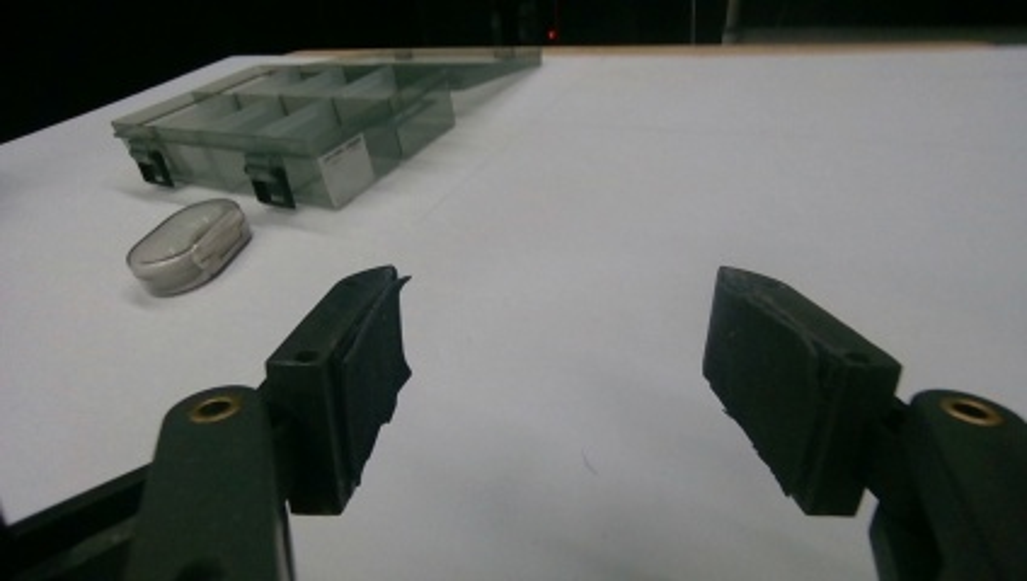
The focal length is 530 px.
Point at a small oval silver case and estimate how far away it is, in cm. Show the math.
Location: (190, 245)
Endpoints: (142, 286), (239, 208)
Size in pixels = √((239 − 142)² + (286 − 208)²) = 124 px
Physical size ≈ 5.8 cm
Distance from the camera = focal length × physical size ÷ size in pixels = 530 × 5.8 ÷ 124 = 24.8 cm
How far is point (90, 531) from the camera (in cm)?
6.0
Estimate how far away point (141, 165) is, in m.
0.34
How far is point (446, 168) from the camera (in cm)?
31.8
